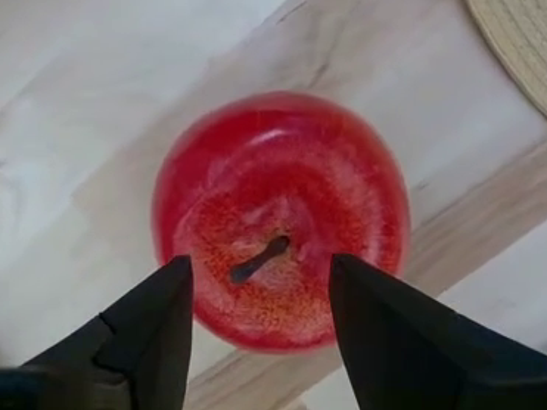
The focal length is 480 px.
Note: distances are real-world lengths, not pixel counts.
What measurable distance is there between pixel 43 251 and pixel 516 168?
0.20 metres

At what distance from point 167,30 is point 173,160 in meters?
0.07

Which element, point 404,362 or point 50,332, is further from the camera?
point 50,332

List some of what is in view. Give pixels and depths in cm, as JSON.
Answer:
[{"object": "stem", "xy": [255, 261], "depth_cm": 12.9}, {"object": "apple", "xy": [279, 204], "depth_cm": 12.7}]

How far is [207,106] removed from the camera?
18.8 cm

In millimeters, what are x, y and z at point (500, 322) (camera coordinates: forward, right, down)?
(211, 93, 49)

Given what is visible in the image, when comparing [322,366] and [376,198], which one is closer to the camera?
[376,198]

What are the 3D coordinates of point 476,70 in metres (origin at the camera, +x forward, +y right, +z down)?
(0.190, 0.076, -0.051)

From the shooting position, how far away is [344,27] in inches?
7.26

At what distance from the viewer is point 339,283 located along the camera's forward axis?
0.10m

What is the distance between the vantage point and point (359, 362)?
0.302 feet

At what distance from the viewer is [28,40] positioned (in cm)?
17.9

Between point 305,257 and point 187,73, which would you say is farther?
point 187,73

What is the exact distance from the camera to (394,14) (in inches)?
7.26

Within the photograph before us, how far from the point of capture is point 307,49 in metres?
0.18

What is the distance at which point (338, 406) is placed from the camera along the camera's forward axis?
217 millimetres

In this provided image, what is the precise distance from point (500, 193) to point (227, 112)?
4.93 inches

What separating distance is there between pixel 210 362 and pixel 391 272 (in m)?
0.11
